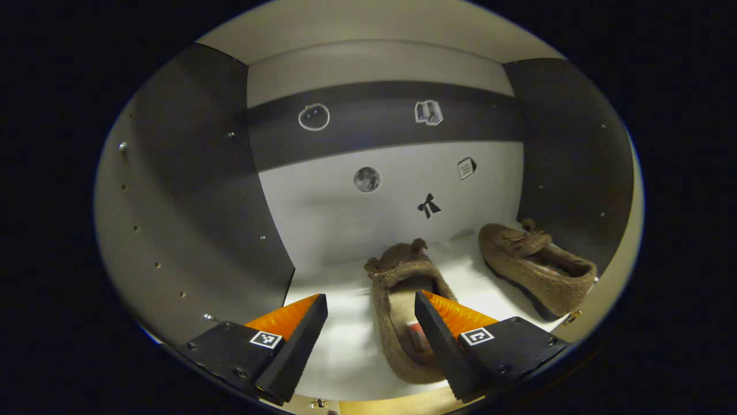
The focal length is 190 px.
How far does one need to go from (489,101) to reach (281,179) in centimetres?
39.6

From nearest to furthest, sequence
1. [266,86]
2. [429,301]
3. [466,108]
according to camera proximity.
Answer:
[429,301], [266,86], [466,108]

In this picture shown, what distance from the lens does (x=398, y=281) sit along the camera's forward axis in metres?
0.178

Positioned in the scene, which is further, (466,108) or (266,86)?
(466,108)

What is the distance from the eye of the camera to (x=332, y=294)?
25.3 centimetres

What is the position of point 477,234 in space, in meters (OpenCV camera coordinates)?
(0.233, 0.060, 0.343)

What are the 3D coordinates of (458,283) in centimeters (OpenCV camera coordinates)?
(13.6, 12.7, 23.6)

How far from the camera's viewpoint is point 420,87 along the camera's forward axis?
0.215 meters

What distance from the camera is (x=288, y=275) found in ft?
0.926

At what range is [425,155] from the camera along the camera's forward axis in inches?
10.40

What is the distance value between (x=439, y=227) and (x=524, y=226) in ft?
0.771

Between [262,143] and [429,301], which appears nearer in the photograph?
[429,301]

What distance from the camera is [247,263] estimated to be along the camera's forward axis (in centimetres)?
18.0

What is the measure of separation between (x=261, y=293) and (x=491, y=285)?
1.066 feet

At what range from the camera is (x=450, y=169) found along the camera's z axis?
0.277 m

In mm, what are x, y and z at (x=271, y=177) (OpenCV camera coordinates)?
(-149, -57, 251)

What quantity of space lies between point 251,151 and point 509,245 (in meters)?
0.403

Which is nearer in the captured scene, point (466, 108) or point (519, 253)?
point (519, 253)

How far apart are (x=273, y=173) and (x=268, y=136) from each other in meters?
0.066

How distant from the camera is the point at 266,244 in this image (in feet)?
0.791

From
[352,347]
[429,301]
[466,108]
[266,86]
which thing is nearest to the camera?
[429,301]

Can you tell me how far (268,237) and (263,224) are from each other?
2.4cm

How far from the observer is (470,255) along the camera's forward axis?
0.958 feet
